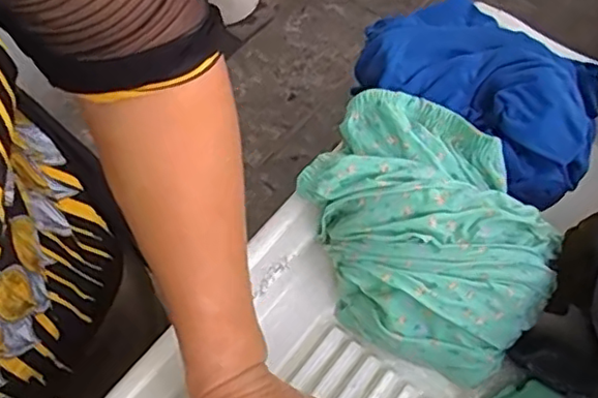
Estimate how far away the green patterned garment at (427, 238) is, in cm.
48.1
